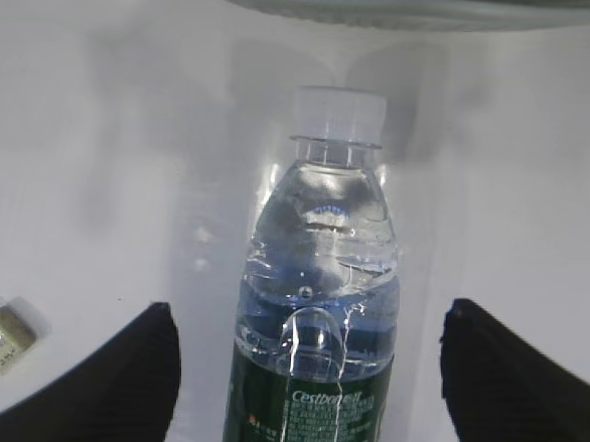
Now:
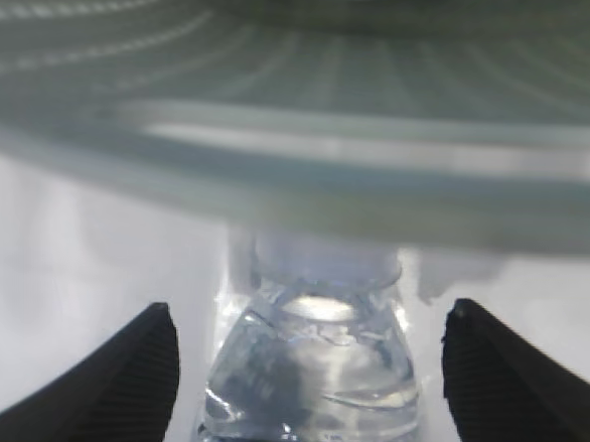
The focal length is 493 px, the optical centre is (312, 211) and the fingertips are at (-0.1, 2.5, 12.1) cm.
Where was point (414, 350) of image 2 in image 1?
[390, 210]
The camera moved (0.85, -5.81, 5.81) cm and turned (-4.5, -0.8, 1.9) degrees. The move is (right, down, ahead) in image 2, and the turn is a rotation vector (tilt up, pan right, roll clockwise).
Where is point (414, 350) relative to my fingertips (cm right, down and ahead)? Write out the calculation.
Same point in image 1: (390, 210)
Lens distortion: small
Corrected for the turn = (390, 210) rotated by (4.5, 0.8, -1.9) degrees = (397, 168)
Disparity in y = 168 - 350 = -182 px
Pixels from centre = 168 - 211 = -43 px
Depth = (focal length × move down - pixels from centre × move ahead) / disparity = (493 × (-5.81) - (-43) × 5.81) / (-182) = (-2864.33 - (-249.83)) / (-182) = -2614.5 / (-182) = 14.4 cm
Right of the camera = (x - centre x) × depth / focal length = (414 - 312) × 14.4 / 493 = 3.0 cm
Down from the camera = (y - centre y) × depth / focal length = (350 - 211) × 14.4 / 493 = 4.1 cm
Offset = (right, down, depth) - fingertips = (3.0, 4.1, 14.4) - (-0.1, 2.5, 12.1) = (3.1, 1.6, 2.3) cm
Between the fingers? no
